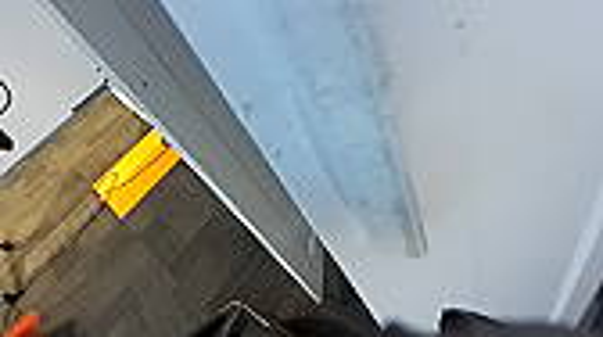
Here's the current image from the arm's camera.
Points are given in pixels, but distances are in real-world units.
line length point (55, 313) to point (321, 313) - 4.5 feet
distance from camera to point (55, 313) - 5.1 feet
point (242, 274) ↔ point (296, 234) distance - 1.5 feet
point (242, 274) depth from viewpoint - 4.2 feet
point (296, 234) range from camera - 3.1 feet
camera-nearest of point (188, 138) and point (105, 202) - point (188, 138)
